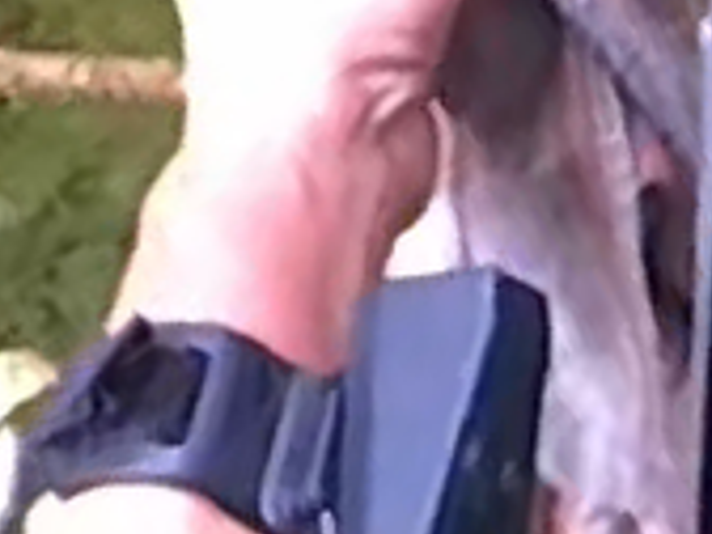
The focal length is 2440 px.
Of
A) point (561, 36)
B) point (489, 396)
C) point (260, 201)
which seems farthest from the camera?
point (561, 36)

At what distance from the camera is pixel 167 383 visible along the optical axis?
45.0cm

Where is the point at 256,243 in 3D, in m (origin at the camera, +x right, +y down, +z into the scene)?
(-0.019, -0.005, 0.476)

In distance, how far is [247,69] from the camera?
0.507 m

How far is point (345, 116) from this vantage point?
0.495 meters

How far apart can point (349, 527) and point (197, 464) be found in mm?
30

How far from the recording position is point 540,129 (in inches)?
22.17

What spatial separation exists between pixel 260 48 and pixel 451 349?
9.8cm

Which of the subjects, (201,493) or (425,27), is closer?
(201,493)

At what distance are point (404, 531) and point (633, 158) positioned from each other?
0.165 meters

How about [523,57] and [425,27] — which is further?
[523,57]

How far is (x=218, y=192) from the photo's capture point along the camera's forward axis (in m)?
0.481

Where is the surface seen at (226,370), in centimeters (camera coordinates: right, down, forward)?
(-2.4, 1.9, 45.3)

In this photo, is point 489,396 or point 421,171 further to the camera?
point 421,171

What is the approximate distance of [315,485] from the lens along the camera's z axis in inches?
17.44

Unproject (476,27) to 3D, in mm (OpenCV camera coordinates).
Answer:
(28, -55, 560)

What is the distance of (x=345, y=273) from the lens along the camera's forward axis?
0.489 meters

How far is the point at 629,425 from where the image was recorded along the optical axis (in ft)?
2.094

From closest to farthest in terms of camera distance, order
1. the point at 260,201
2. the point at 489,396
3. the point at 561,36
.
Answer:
the point at 489,396, the point at 260,201, the point at 561,36

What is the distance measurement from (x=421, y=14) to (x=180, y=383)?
0.103m

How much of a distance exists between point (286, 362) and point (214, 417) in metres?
0.024

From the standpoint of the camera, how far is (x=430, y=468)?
0.431m

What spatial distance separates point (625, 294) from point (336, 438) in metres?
0.160
